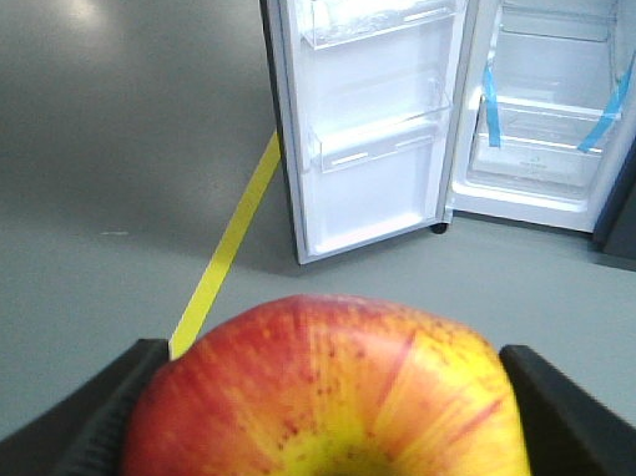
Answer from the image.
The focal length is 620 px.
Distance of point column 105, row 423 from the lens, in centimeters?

It's roughly 8.8 cm from the lens.

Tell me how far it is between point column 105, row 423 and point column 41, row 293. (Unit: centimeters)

They're about 158.4 cm apart.

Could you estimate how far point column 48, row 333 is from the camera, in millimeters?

It's about 1457 mm away.

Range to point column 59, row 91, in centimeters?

Approximately 206.0 cm.

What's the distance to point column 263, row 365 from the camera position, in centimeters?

Around 9.3 cm.

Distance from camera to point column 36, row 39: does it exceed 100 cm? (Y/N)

Y

